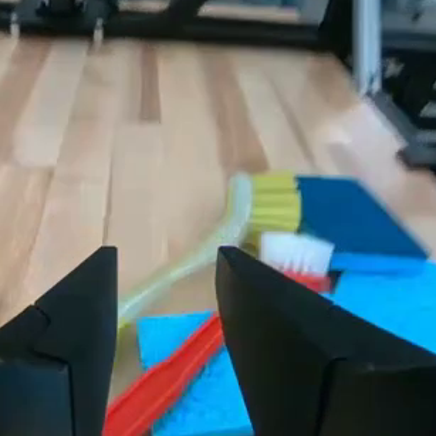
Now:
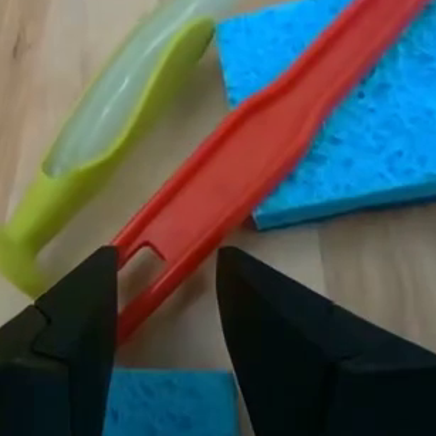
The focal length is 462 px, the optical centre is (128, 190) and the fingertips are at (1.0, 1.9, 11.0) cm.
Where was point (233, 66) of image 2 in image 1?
[145, 347]
